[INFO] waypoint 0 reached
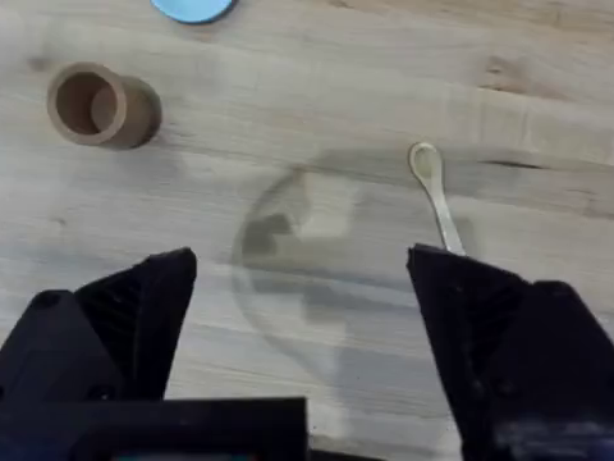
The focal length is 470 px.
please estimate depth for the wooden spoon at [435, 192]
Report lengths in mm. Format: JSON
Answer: {"value_mm": 397}
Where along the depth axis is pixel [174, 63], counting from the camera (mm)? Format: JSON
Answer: {"value_mm": 381}
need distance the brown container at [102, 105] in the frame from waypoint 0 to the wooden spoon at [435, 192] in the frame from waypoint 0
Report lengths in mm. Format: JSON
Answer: {"value_mm": 289}
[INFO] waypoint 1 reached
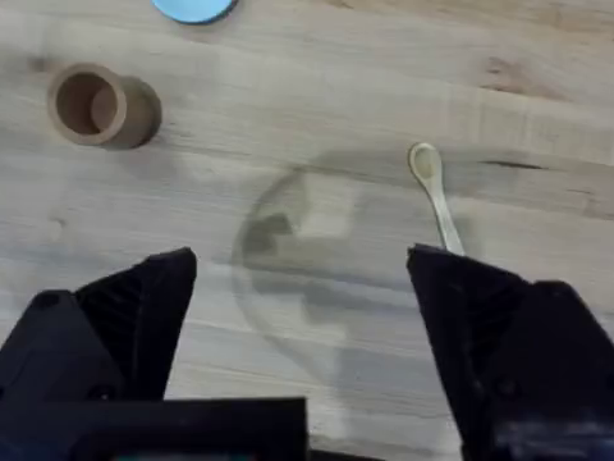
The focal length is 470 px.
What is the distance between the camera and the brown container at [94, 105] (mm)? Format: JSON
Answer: {"value_mm": 389}
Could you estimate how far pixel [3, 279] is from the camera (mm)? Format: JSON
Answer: {"value_mm": 399}
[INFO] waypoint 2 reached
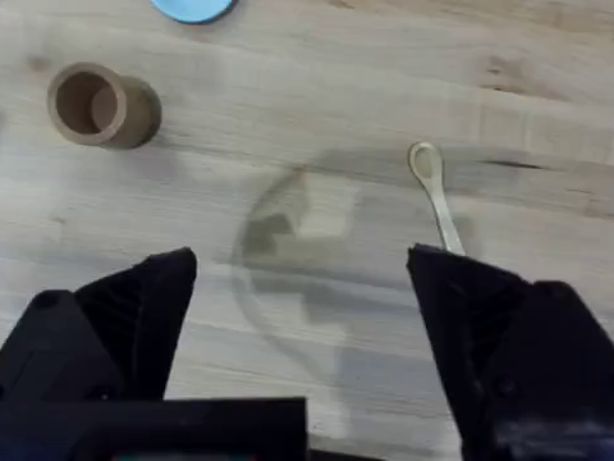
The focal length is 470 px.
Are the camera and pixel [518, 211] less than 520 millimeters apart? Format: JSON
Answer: {"value": true}
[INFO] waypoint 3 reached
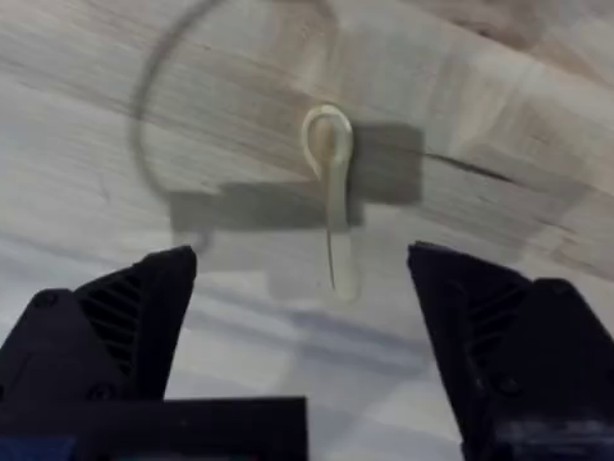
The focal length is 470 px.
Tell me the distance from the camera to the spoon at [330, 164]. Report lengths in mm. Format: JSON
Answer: {"value_mm": 236}
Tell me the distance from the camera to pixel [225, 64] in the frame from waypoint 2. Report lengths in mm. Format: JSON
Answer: {"value_mm": 382}
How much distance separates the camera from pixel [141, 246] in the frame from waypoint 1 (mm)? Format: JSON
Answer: {"value_mm": 398}
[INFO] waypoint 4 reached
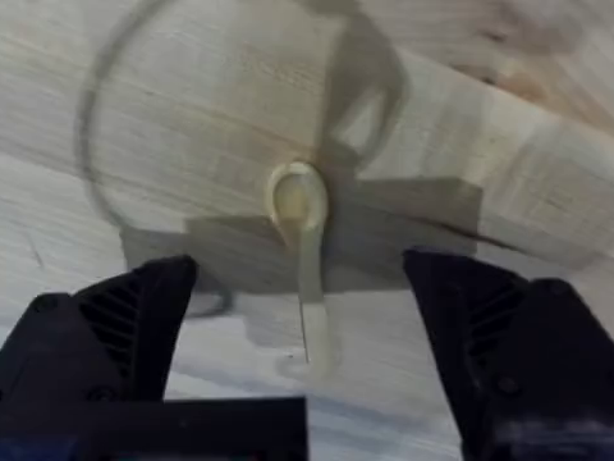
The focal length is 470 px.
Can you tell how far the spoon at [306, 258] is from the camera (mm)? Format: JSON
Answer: {"value_mm": 204}
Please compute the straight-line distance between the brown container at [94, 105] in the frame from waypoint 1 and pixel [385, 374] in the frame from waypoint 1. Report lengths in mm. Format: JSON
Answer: {"value_mm": 341}
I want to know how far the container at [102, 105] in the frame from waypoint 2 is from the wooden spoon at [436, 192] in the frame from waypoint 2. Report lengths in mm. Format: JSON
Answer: {"value_mm": 291}
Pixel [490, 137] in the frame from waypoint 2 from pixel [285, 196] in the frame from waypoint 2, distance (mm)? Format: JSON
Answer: {"value_mm": 179}
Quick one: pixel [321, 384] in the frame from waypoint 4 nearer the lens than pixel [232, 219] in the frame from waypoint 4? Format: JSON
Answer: {"value": false}
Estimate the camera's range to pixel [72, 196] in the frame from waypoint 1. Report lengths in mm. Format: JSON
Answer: {"value_mm": 392}
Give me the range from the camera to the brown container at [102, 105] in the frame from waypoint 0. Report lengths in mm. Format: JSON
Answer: {"value_mm": 389}
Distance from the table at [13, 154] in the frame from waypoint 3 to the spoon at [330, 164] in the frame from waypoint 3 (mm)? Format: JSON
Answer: {"value_mm": 159}
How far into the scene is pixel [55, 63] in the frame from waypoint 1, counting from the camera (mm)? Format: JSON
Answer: {"value_mm": 379}
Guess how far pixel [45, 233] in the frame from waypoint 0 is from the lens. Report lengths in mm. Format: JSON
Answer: {"value_mm": 395}
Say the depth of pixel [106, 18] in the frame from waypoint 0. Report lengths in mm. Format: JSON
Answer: {"value_mm": 376}
